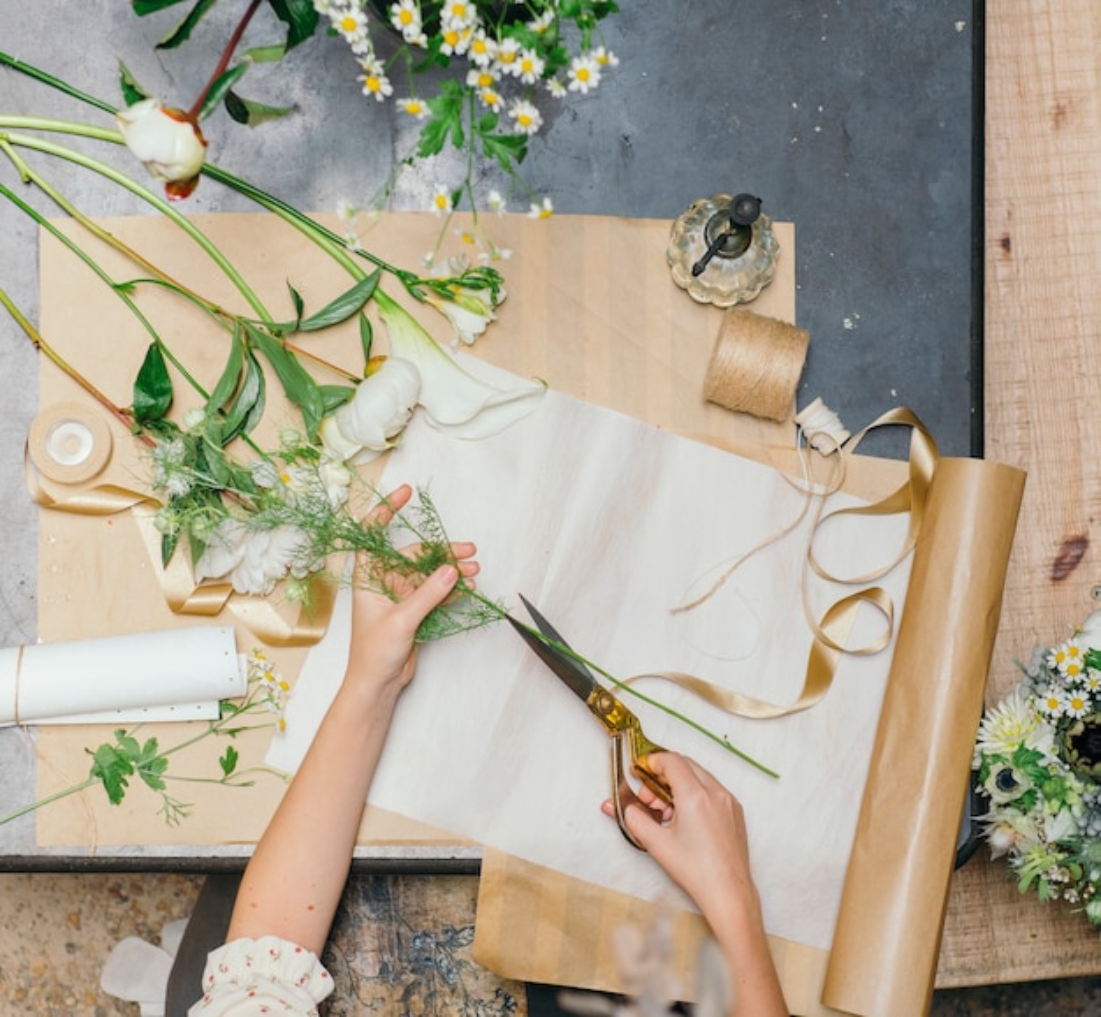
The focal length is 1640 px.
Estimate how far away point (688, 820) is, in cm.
136.9
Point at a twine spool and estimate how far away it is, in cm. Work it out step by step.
Location: (757, 365)
Endpoints: (750, 412), (762, 315)
Apparent span = √((762 - 750)² + (412 - 315)²) = 98 px
Physical span ≈ 8.3 cm
Distance from the camera = focal length × physical span / apparent span = 1640 × 8.3 / 98 = 138.9 cm
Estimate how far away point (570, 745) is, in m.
1.42
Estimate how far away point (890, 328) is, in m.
1.42
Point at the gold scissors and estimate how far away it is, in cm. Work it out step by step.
Location: (604, 715)
Endpoints: (523, 597), (644, 848)
Apparent span = √((644 - 523)² + (848 - 597)²) = 279 px
Physical span ≈ 23.6 cm
Distance from the camera = focal length × physical span / apparent span = 1640 × 23.6 / 279 = 138.7 cm
